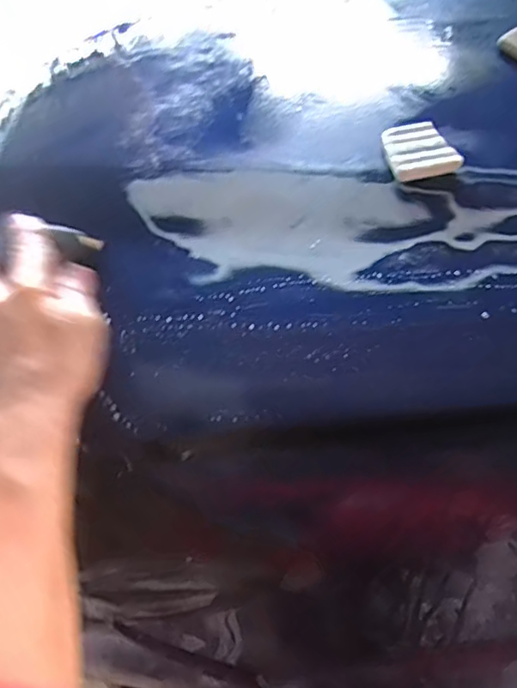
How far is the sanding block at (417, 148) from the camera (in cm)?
45.1
